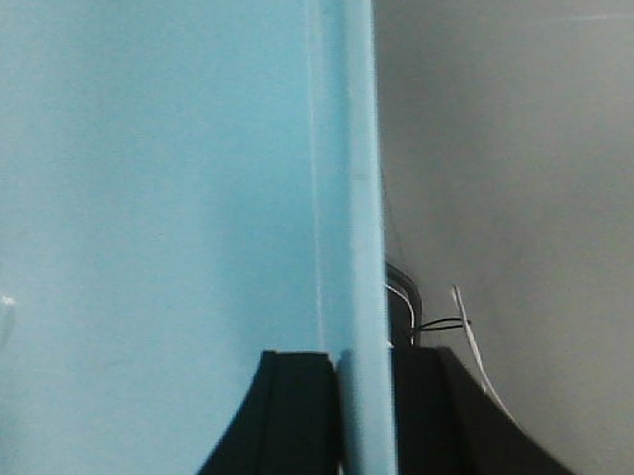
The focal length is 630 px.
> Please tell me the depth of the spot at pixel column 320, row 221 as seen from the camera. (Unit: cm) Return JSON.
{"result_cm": 19.0}
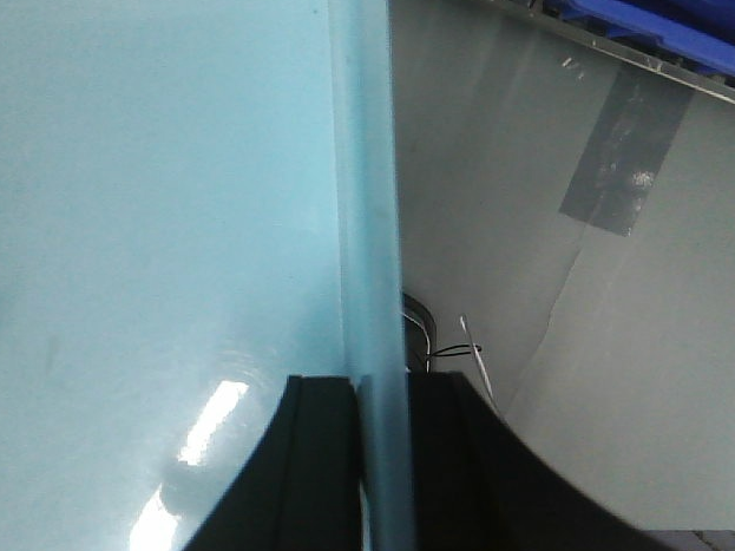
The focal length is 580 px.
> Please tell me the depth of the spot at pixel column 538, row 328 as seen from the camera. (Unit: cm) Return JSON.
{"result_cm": 103.8}
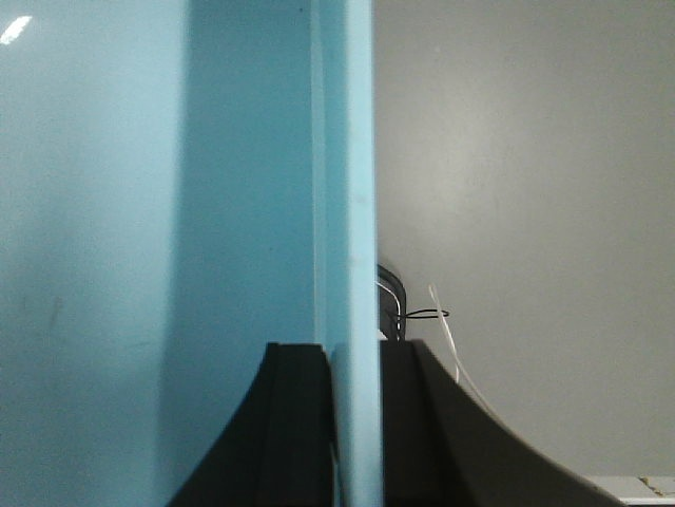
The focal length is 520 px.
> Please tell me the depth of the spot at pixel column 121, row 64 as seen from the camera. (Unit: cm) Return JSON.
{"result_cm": 19.2}
